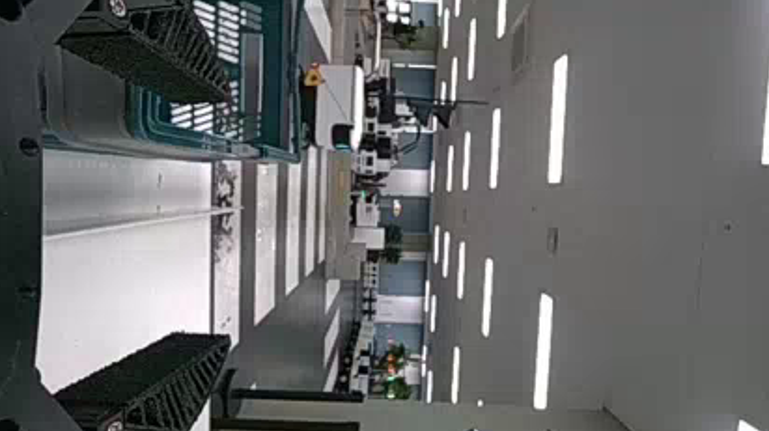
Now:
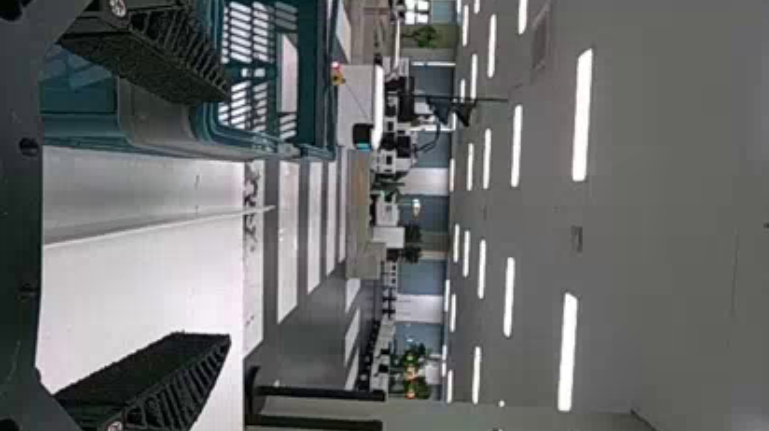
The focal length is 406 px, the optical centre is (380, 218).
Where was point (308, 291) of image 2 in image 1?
[287, 293]
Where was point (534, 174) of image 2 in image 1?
[512, 176]
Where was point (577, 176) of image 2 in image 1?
[553, 179]
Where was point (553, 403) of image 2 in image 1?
[529, 402]
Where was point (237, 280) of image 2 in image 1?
[204, 282]
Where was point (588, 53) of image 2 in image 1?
[564, 59]
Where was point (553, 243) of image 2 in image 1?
[530, 244]
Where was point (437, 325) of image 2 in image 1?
[417, 326]
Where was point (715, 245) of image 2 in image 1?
[682, 246]
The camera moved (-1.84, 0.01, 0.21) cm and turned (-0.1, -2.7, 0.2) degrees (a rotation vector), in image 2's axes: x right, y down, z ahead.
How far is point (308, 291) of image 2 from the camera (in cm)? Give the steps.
Same point in image 1: (287, 293)
Lens distortion: small
Corrected for the turn = (287, 293) rotated by (0.1, 2.7, -0.2) degrees = (307, 292)
Shift in x = 307 - 308 = -1 px, too small to triangulate
Estimated depth ≈ 418.0 cm
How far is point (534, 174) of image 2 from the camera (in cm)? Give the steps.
Same point in image 1: (512, 176)
Lens distortion: small
Corrected for the turn = (512, 176) rotated by (0.1, 2.7, -0.2) degrees = (533, 174)
Shift in x = 533 - 534 = -1 px, too small to triangulate
Estimated depth ≈ 544.8 cm
